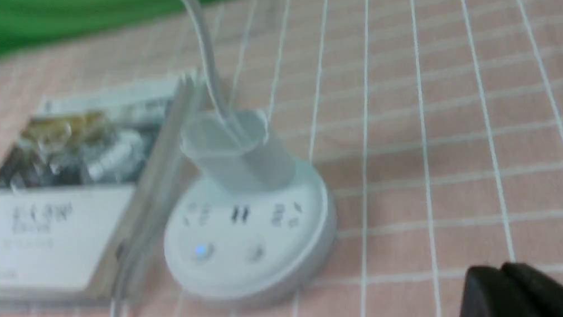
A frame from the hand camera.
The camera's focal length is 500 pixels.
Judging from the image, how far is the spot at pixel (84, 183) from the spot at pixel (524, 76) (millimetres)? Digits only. 394
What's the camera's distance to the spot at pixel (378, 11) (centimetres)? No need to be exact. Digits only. 54
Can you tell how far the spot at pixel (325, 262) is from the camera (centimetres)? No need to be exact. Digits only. 36
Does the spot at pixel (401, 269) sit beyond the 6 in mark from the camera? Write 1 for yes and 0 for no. 1
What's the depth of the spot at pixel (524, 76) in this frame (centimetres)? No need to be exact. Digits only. 41
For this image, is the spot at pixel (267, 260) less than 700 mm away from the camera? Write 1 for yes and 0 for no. 1
